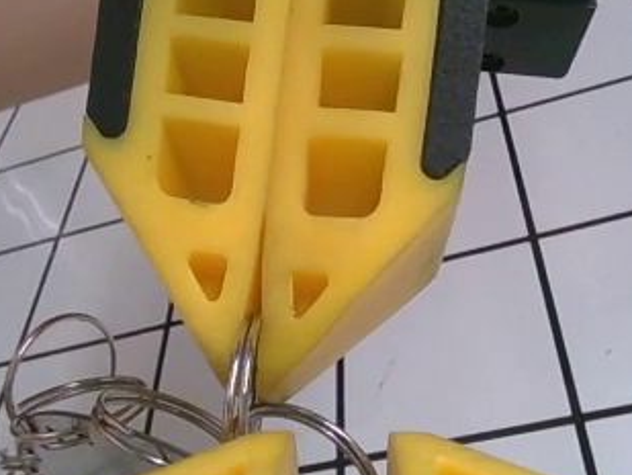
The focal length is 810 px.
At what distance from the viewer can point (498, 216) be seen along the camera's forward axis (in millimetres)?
411

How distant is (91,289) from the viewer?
494 millimetres

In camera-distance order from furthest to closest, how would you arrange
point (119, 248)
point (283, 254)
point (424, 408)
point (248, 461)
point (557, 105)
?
1. point (119, 248)
2. point (557, 105)
3. point (424, 408)
4. point (283, 254)
5. point (248, 461)

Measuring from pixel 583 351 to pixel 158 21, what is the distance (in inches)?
11.11

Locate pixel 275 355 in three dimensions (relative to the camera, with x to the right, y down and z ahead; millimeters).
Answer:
(-5, 15, 104)

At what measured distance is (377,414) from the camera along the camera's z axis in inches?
14.14

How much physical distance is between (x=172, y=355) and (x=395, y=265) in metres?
0.34

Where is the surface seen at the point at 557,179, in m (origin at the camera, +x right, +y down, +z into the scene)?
(0.124, -0.030, 0.411)

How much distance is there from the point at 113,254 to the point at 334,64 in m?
0.42

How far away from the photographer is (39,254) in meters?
0.54

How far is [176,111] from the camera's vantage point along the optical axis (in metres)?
0.10

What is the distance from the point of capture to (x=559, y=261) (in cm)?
37.8

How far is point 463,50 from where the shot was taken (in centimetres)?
10.3

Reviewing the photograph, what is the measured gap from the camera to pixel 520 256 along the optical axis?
38.8cm

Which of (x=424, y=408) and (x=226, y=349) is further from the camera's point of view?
(x=424, y=408)

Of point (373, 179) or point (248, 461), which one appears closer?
point (248, 461)
